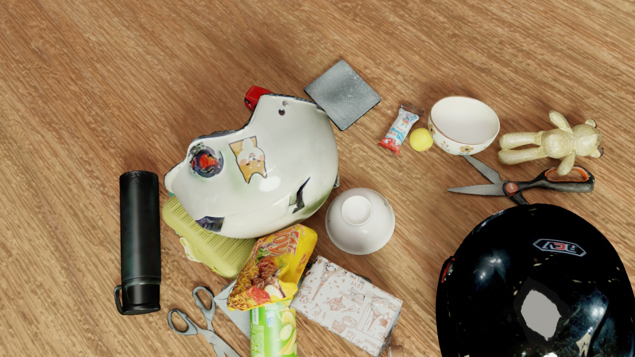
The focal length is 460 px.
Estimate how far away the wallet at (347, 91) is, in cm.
85.4
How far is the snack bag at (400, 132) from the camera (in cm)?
80.5
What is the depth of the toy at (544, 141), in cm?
73.2
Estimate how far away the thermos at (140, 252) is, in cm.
79.4
